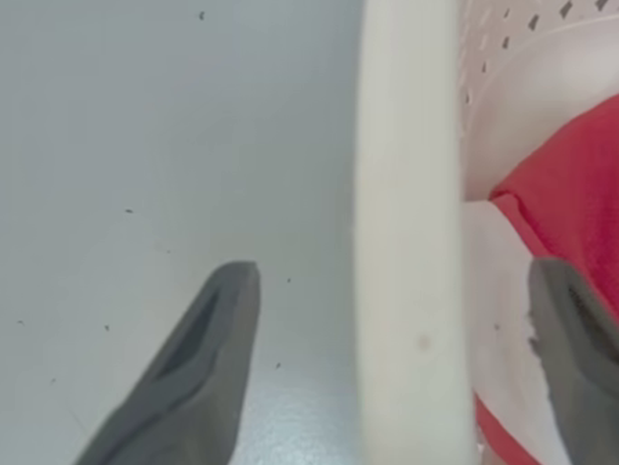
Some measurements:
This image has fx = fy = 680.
**is the spot at (306, 260) more distant from the lens than the spot at (607, 249)**
yes

**is the camera less than 300 millimeters away from the spot at (202, 231)**
yes

**depth from camera for the spot at (100, 140)
Reply in plain English.**
245 millimeters from the camera.

**Along the viewing direction, how far away is the spot at (6, 294)? Reply in plain English.**
Close to 247 millimeters.

**Using depth, how far is the spot at (306, 260) from the spot at (607, 249)? Reply in plain English.**
That's roughly 100 millimeters.

**Roughly how far is the spot at (202, 231) from the spot at (191, 38) in the actual scene? Reply in plain English.**
Around 67 millimeters, point to point.

